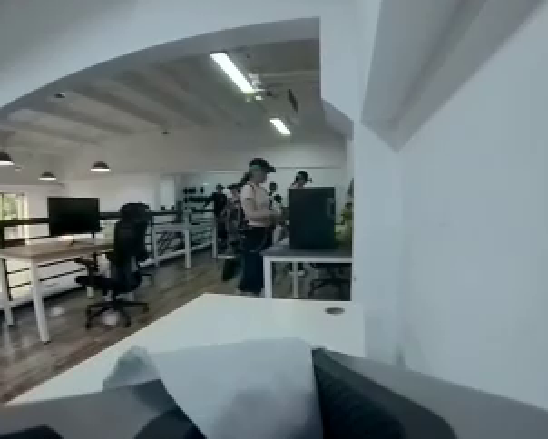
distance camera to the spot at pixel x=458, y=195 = 509mm
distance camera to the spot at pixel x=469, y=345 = 423mm
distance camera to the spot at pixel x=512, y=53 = 264mm
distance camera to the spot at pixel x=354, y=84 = 1190mm
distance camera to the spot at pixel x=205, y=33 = 1471mm
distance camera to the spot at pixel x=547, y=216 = 232mm
